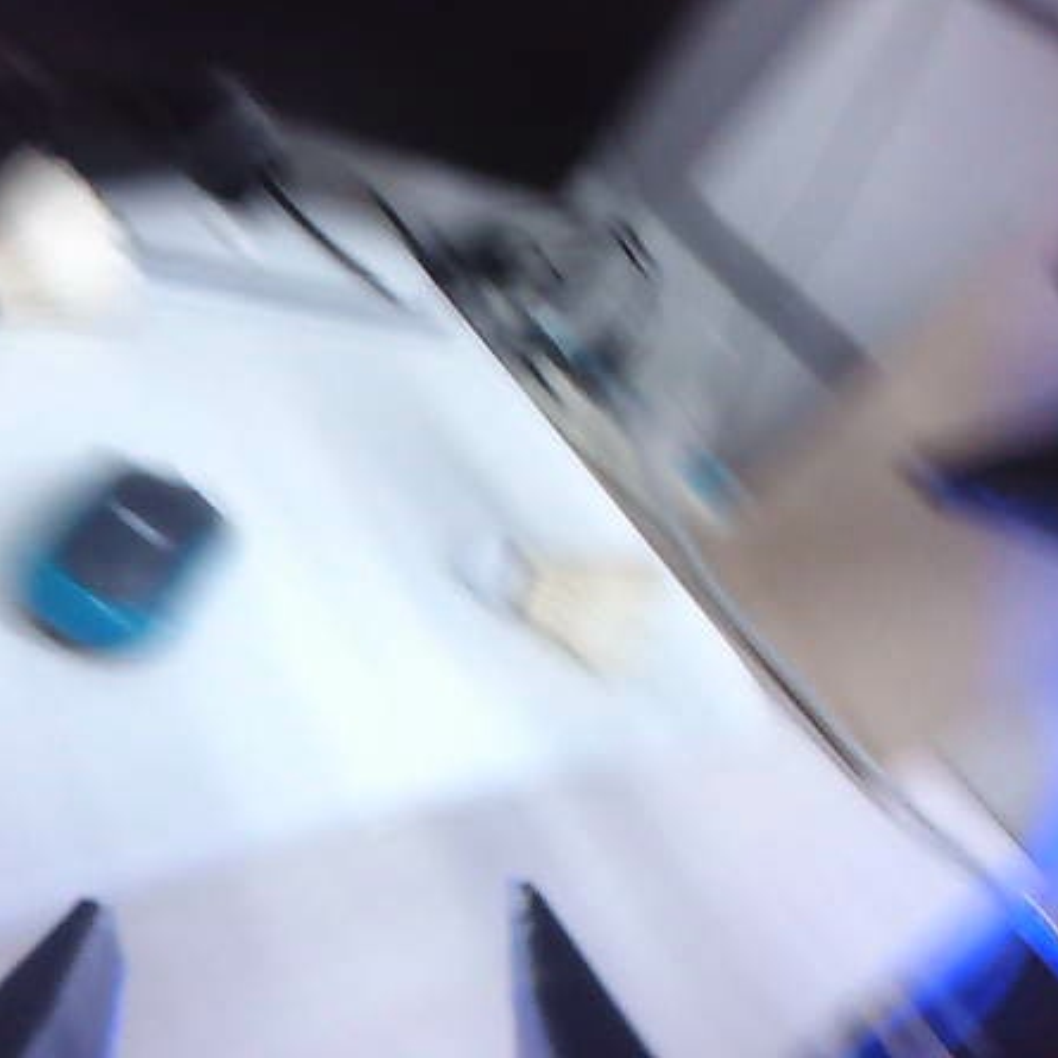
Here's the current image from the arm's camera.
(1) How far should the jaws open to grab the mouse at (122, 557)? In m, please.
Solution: 0.047 m
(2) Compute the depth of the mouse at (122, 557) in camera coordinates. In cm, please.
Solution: 34.7 cm
